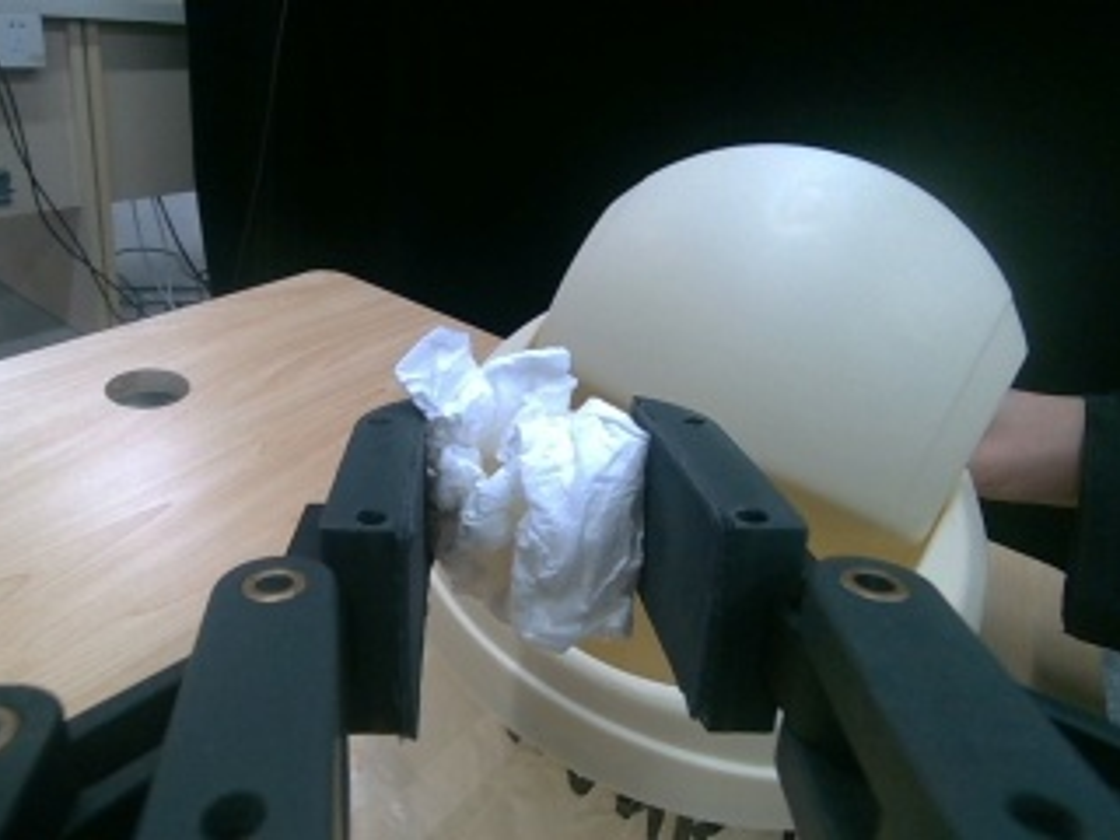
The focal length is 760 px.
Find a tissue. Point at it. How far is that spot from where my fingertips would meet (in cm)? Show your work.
Where the fingertips would meet: pixel (516, 470), depth ≈ 11.4 cm
Tissue: pixel (537, 481), depth ≈ 9.0 cm
Forward = object depth − fingertip depth = 9.0 − 11.4 = -2.4 cm
Right of the fingertips ≈ 0.0 cm
Down from the fingertips ≈ 0.0 cm
Distance = √(forward² + right² + down²) = √((-2.4)² + 0.0² + 0.0²) = 2.4 cm
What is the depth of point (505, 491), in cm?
9.3
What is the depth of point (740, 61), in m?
0.939
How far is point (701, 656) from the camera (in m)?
0.079
